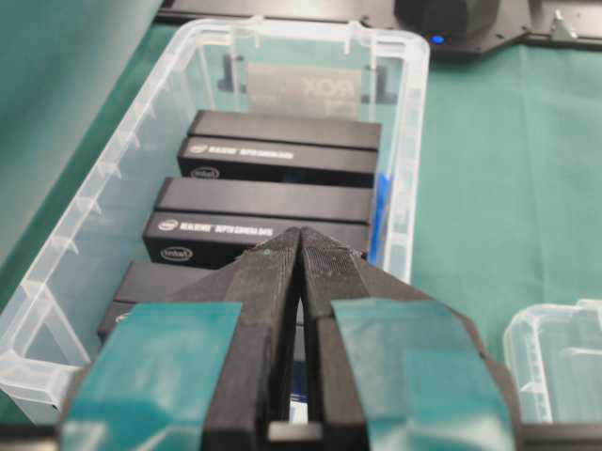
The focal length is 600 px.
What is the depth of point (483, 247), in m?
0.496
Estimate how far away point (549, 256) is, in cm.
48.7
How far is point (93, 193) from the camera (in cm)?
33.5
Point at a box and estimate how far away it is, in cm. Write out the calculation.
Pixel: (203, 157)
Endpoints: (178, 156), (375, 167)
Size in pixels = √((375 - 178)² + (167 - 156)²) = 197 px
Real size ≈ 13.5 cm
Distance from the camera = focal length · real size / size in pixels = 600 · 13.5 / 197 = 41.1 cm
